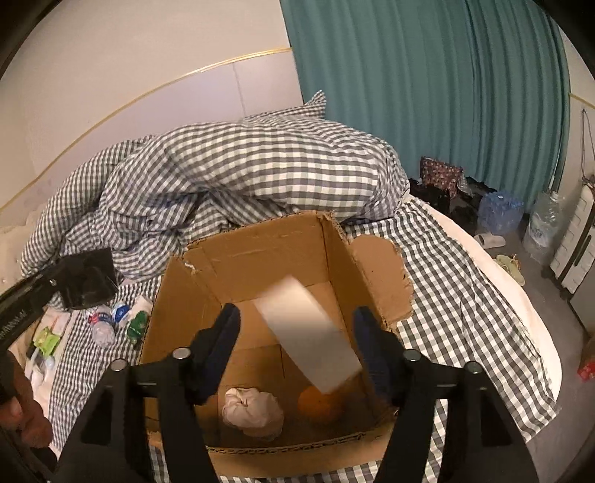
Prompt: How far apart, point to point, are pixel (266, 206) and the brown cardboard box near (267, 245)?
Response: Roughly 7.1 centimeters.

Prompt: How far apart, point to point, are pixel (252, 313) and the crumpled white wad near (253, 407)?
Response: Roughly 18.1 centimeters.

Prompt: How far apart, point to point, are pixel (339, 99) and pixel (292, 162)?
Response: Roughly 121.8 centimeters.

